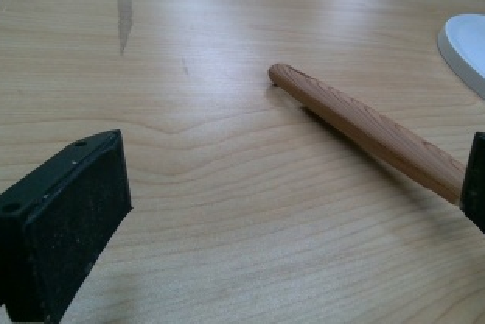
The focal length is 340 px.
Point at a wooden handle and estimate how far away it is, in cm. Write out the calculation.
Pixel: (384, 139)
Edge pixels: (358, 144), (378, 112)
Apparent size = √((378 - 358)² + (144 - 112)²) = 38 px
Real size ≈ 1.8 cm
Distance = focal length · real size / apparent size = 340 · 1.8 / 38 = 16.1 cm
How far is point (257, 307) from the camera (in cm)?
11.2
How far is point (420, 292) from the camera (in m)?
0.13
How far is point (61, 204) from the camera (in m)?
0.06
